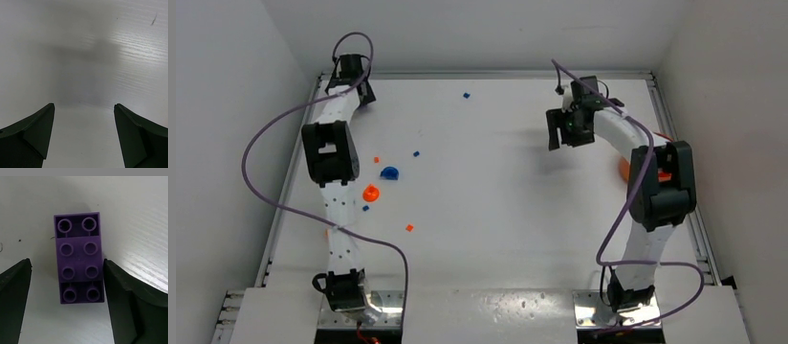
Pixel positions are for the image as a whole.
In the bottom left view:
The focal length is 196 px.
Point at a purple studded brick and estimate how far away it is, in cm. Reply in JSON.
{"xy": [78, 259], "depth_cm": 13.5}
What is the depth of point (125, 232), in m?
0.149
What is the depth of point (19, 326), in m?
0.123
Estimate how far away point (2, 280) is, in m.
0.100
